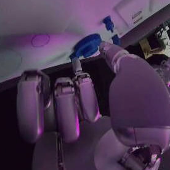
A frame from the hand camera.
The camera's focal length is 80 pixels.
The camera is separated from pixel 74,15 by 8 cm.
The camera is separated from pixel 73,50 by 18 cm.
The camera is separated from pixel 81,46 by 15 cm.
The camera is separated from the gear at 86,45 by 15 cm.
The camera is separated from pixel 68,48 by 15 cm.
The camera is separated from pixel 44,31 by 8 cm.
